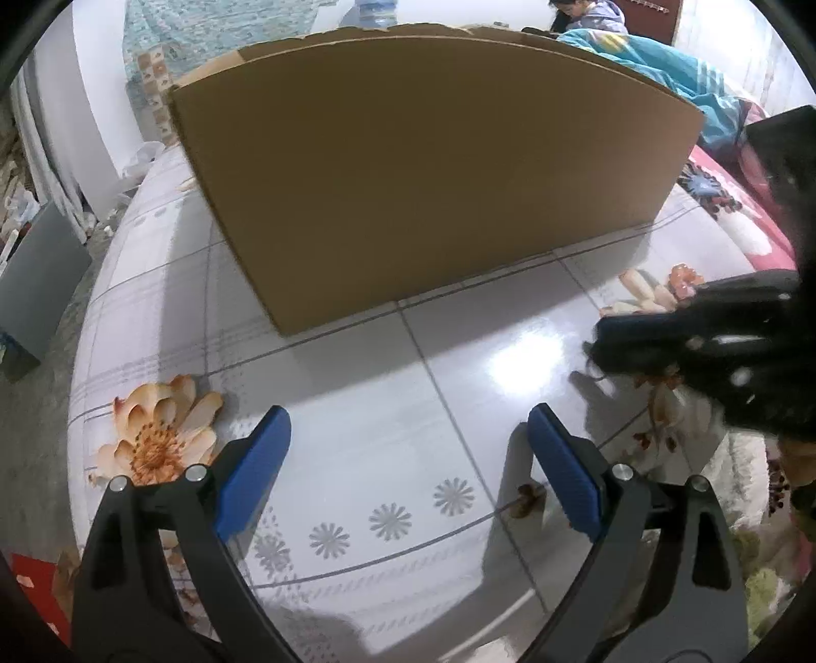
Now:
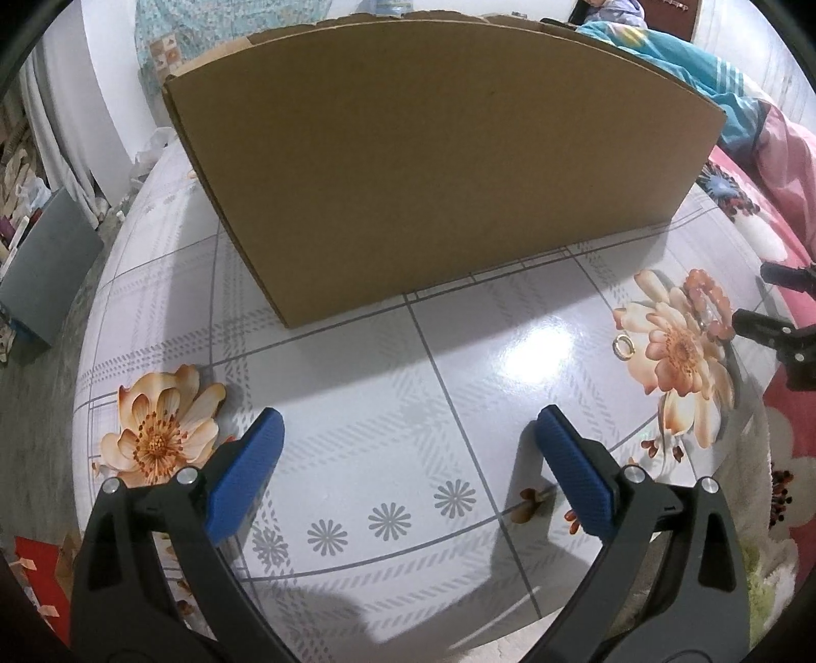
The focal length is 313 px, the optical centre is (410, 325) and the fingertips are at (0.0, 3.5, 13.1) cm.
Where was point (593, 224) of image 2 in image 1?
[578, 227]
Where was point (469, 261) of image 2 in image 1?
[457, 266]
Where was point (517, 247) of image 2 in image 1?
[504, 251]
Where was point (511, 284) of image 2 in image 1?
[499, 288]
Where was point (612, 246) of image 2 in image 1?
[597, 248]
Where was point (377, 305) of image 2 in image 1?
[370, 312]
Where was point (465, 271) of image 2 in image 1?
[454, 276]
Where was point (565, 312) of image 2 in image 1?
[552, 313]
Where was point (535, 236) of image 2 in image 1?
[521, 240]
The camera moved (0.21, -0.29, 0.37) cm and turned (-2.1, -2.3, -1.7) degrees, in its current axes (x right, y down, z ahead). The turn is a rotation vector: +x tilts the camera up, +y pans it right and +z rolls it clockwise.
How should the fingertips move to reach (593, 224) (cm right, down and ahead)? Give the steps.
In image 1: (578, 227)
Lens distortion: too large to triangulate
Depth ≈ 14.9 cm
Right of the camera ≈ 10.4 cm
Down from the camera ≈ -5.7 cm
From the fingertips = (right, down, depth) - fingertips = (10.4, -5.7, 14.9) - (0.0, 3.5, 13.1) = (10.4, -9.2, 1.8) cm
Between the fingers? no
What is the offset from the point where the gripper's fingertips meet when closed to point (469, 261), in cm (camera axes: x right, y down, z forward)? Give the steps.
In image 1: (457, 266)
Lens distortion: small
Without the rotation = (457, 266) rotated by (2.1, 2.3, 1.7) degrees = (472, 255)
Shift in y = 255 - 261 = -6 px, too small to triangulate
Depth ≈ 13.9 cm
Right of the camera = (x - centre x) × depth / focal length = (469 - 410) × 13.9 / 313 = 2.6 cm
Down from the camera = (y - centre y) × depth / focal length = (261 - 325) × 13.9 / 313 = -2.8 cm
From the fingertips = (right, down, depth) - fingertips = (2.6, -2.8, 13.9) - (0.0, 3.5, 13.1) = (2.6, -6.3, 0.8) cm
Between the fingers? no
